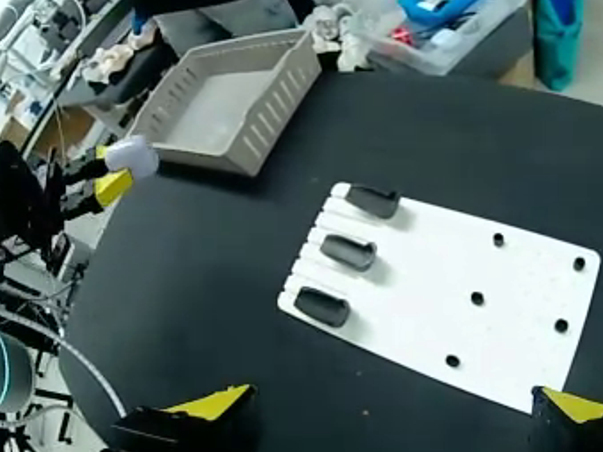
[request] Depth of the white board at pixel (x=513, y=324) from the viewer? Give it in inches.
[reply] 10.9 inches.
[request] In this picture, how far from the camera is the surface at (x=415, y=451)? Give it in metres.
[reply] 0.280 metres.
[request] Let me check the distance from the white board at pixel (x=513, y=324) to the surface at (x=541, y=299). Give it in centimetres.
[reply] 3.5 centimetres.
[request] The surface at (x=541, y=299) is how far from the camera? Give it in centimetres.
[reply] 27.2 centimetres.
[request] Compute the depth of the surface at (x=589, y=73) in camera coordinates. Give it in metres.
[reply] 1.115 metres.
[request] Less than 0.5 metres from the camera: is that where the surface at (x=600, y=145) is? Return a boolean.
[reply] True
